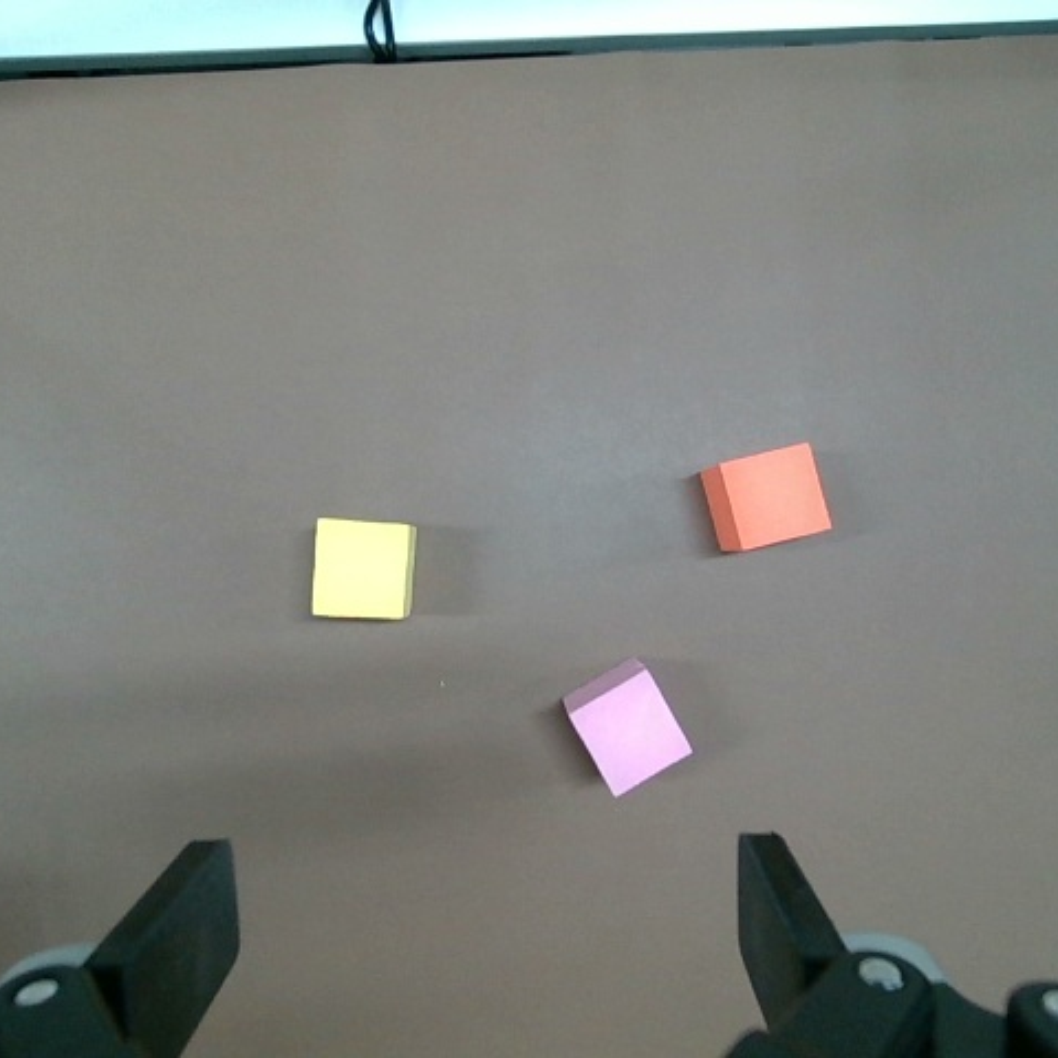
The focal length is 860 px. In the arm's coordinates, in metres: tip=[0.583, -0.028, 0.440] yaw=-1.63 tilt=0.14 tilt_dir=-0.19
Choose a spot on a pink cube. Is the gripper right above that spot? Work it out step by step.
Pink cube: at (620, 715)
Spot straight below the gripper: (514, 630)
Error right in the picture ≈ 0.068 m
Error up in the picture ≈ -0.051 m
Picture right, in the arm's axes = (cos(yaw), sin(yaw)) = (cos(-1.63), sin(-1.63)) = (-0.059, -0.998)
Picture up, in the arm's axes = (-sin(yaw), cos(yaw)) = (0.998, -0.059)
Move = error right · picture right + error up · picture up = 0.068 · (-0.059, -0.998) + (-0.051) · (0.998, -0.059) = (-0.055, -0.065) m
Target = tip + move = (0.583, -0.028) + (-0.055, -0.065) = (0.528, -0.093) m
Distance to move = √((-0.055)² + (-0.065)²) = 0.085 m
Lined up (within 0.02 m)? 0.085 ≥ 0.02, so no
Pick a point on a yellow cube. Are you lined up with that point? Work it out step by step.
Yellow cube: at (360, 556)
Spot straight below the gripper: (514, 630)
Error right in the picture ≈ -0.096 m
Error up in the picture ≈ 0.054 m
Picture right, in the arm's axes = (cos(yaw), sin(yaw)) = (cos(-1.63), sin(-1.63)) = (-0.059, -0.998)
Picture up, in the arm's axes = (-sin(yaw), cos(yaw)) = (0.998, -0.059)
Move = error right · picture right + error up · picture up = -0.096 · (-0.059, -0.998) + 0.054 · (0.998, -0.059) = (0.060, 0.093) m
Target = tip + move = (0.583, -0.028) + (0.060, 0.093) = (0.643, 0.065) m
Distance to move = √(0.060² + 0.093²) = 0.111 m
Lined up (within 0.02 m)? 0.111 ≥ 0.02, so no
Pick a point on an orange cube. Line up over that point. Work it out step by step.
Orange cube: at (763, 497)
Spot straight below the gripper: (514, 630)
Error right in the picture ≈ 0.164 m
Error up in the picture ≈ 0.089 m
Picture right, in the arm's axes = (cos(yaw), sin(yaw)) = (cos(-1.63), sin(-1.63)) = (-0.059, -0.998)
Picture up, in the arm's axes = (-sin(yaw), cos(yaw)) = (0.998, -0.059)
Move = error right · picture right + error up · picture up = 0.164 · (-0.059, -0.998) + 0.089 · (0.998, -0.059) = (0.079, -0.169) m
Target = tip + move = (0.583, -0.028) + (0.079, -0.169) = (0.662, -0.197) m
Distance to move = √(0.079² + (-0.169)²) = 0.187 m
Lined up before the move (within 0.02 m)? 0.187 ≥ 0.02, so no
